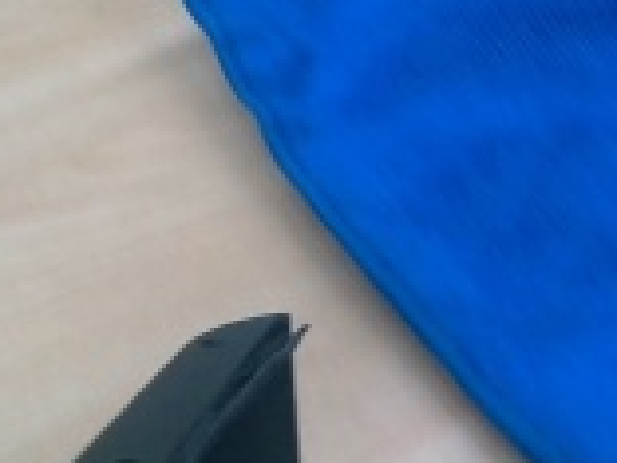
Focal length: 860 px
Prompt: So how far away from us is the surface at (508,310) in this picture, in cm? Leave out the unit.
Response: 16.1

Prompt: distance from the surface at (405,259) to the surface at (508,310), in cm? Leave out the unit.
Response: 2.4

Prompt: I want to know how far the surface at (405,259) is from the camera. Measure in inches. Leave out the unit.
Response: 6.8

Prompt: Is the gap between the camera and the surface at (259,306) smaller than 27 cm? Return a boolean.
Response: true

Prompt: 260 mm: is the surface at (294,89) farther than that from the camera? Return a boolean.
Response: false

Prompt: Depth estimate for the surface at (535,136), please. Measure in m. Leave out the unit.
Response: 0.187

